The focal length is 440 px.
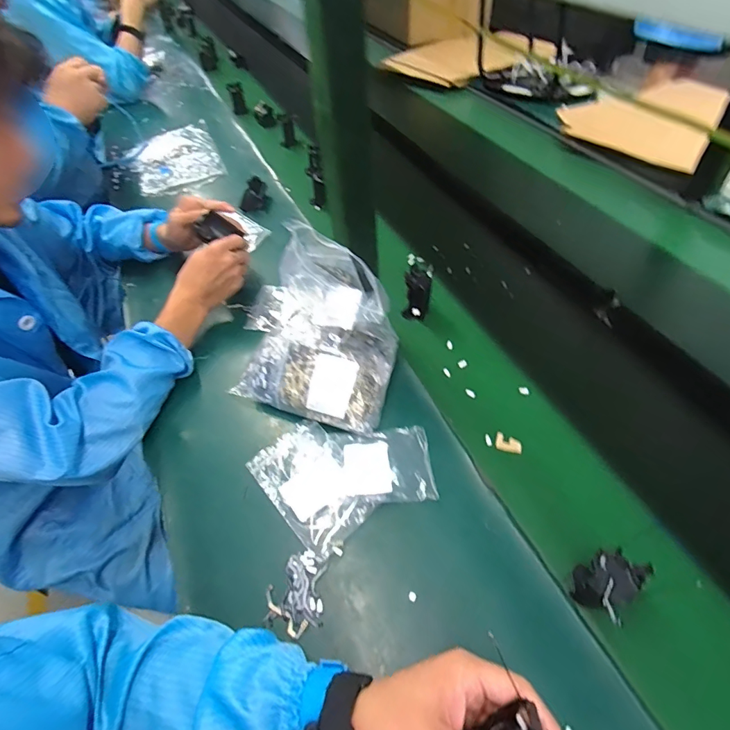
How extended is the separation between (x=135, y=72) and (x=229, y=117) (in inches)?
15.15

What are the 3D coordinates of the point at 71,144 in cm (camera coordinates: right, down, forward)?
(-56.9, -42.7, 85.1)

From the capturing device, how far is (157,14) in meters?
1.567

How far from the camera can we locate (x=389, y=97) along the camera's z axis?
1.246 metres

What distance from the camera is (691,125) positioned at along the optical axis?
0.772 m

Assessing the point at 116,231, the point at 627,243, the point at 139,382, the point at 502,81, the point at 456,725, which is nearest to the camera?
the point at 456,725

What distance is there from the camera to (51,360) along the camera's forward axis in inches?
25.37

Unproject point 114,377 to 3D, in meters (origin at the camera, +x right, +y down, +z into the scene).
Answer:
(-0.312, 0.016, 0.545)

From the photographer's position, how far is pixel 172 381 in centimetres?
58.6

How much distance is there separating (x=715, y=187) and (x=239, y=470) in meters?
0.929

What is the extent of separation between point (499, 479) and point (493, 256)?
41.0 centimetres

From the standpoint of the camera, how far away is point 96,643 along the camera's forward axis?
1.140 feet

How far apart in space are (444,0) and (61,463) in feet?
5.360

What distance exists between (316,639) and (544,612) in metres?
0.211

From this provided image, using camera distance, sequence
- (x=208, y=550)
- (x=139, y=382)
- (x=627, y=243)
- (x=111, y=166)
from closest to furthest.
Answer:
(x=208, y=550) < (x=139, y=382) < (x=627, y=243) < (x=111, y=166)

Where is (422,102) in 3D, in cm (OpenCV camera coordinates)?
(16.1, -73.7, 123.1)

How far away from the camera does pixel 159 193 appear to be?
38.06 inches

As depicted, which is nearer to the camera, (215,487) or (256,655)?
(256,655)

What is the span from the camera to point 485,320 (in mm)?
792

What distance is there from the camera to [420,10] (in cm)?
136.7

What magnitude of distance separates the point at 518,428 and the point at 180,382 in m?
0.454

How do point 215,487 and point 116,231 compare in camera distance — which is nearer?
point 215,487

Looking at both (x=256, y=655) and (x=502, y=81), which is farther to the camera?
(x=502, y=81)
